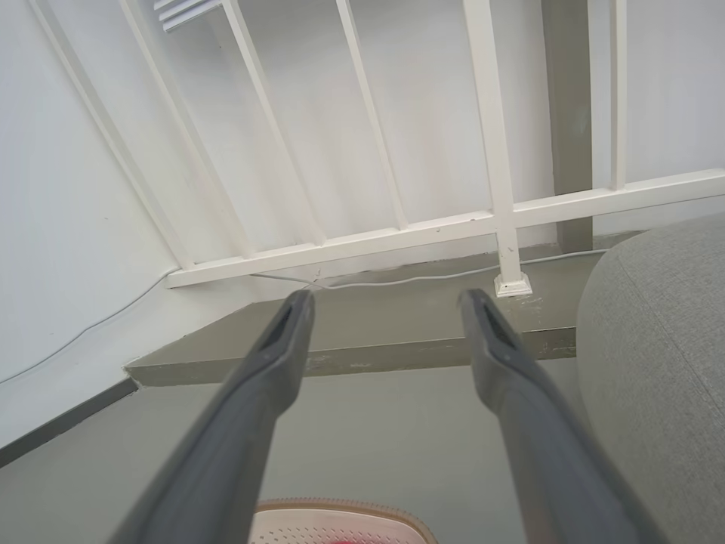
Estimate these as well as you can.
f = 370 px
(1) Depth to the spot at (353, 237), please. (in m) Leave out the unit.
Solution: 0.815
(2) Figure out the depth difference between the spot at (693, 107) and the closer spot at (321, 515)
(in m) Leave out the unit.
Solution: 0.248
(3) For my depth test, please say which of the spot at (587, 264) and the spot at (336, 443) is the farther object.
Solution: spot at (587, 264)
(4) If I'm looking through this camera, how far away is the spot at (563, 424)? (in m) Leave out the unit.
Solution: 0.067
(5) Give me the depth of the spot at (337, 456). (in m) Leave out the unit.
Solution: 0.641
